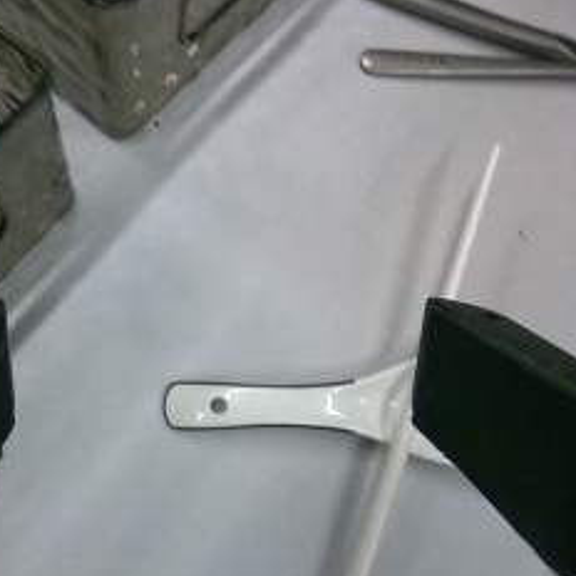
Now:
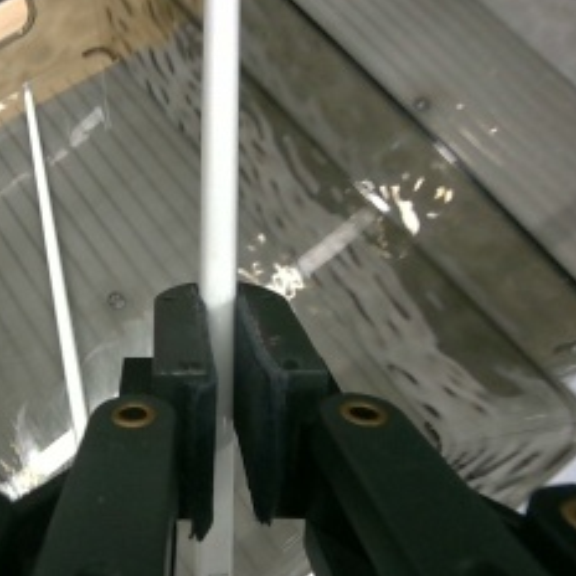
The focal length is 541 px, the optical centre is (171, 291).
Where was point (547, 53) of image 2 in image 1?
out of view
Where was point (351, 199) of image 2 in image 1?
out of view
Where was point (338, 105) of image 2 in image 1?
out of view
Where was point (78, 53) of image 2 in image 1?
out of view
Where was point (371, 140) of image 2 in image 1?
out of view
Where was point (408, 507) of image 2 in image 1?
on the gripper
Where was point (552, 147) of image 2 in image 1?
out of view
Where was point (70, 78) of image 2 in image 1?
out of view
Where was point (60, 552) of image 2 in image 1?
on the gripper
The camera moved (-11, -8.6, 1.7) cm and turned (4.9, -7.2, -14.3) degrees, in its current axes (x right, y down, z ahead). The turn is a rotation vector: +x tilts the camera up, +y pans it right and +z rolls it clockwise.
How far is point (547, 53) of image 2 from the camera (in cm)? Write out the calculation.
Same point in image 1: out of view, so can't triangulate
Depth by eye ≈ 27.7 cm
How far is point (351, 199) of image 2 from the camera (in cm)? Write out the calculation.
Same point in image 1: out of view, so can't triangulate
Depth by eye ≈ 18.8 cm
